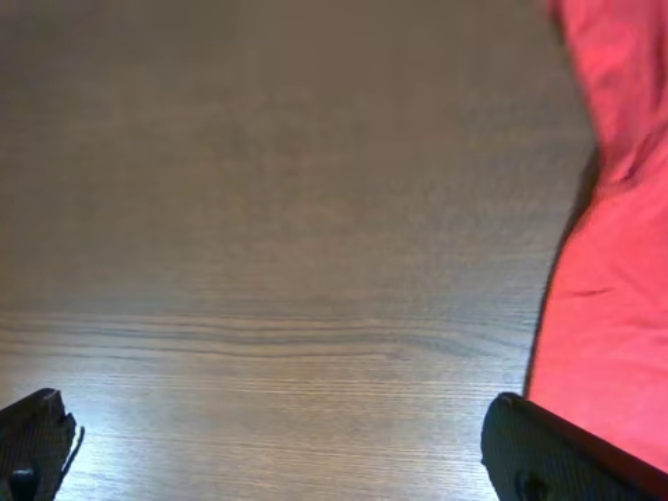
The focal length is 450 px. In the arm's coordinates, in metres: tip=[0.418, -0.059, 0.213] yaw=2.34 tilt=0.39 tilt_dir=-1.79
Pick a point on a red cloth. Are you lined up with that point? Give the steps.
Red cloth: pixel (631, 350)
Going straight down, the gripper lands at: (349, 268)
Gap right in the picture ≈ 0.170 m
Gap up in the picture ≈ -0.042 m
Picture right, in the arm's axes = (cos(yaw), sin(yaw)) = (cos(2.34), sin(2.34)) = (-0.696, 0.718)
Picture up, in the arm's axes = (-sin(yaw), cos(yaw)) = (-0.718, -0.696)
Move = gap right · picture right + gap up · picture up = 0.170 · (-0.696, 0.718) + (-0.042) · (-0.718, -0.696) = (-0.088, 0.151) m
Goal = tip + move = (0.418, -0.059) + (-0.088, 0.151) = (0.330, 0.092) m
Distance to move = √((-0.088)² + 0.151²) = 0.175 m
Lined up (within 0.02 m)? 0.175 ≥ 0.02, so no
